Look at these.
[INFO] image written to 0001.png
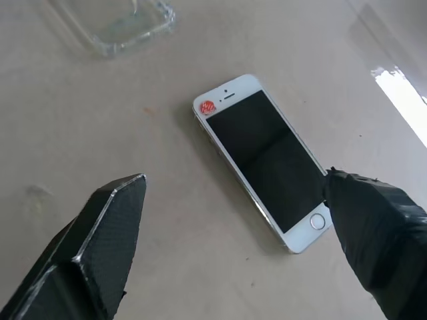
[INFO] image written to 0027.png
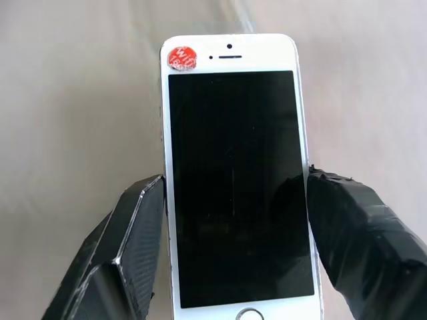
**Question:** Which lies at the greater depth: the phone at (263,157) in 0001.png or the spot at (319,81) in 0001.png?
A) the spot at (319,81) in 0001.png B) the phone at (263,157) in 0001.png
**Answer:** A) the spot at (319,81) in 0001.png

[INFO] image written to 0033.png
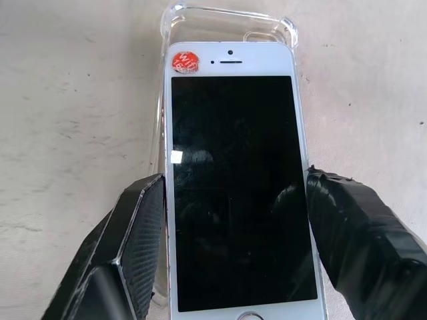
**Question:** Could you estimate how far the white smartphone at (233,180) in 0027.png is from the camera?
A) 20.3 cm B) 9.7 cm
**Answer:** B) 9.7 cm

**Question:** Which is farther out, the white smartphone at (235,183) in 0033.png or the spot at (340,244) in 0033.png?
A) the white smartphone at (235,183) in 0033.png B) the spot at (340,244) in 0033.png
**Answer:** A) the white smartphone at (235,183) in 0033.png

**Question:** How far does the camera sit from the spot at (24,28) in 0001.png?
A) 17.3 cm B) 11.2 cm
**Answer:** A) 17.3 cm

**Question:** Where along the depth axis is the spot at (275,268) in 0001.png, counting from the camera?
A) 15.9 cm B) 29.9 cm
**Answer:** A) 15.9 cm

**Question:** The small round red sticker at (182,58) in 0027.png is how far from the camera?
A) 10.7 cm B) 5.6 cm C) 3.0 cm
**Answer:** A) 10.7 cm

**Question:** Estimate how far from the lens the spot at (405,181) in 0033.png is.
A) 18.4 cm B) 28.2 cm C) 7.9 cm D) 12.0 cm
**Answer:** D) 12.0 cm

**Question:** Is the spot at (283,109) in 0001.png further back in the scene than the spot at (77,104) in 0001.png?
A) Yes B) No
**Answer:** A) Yes

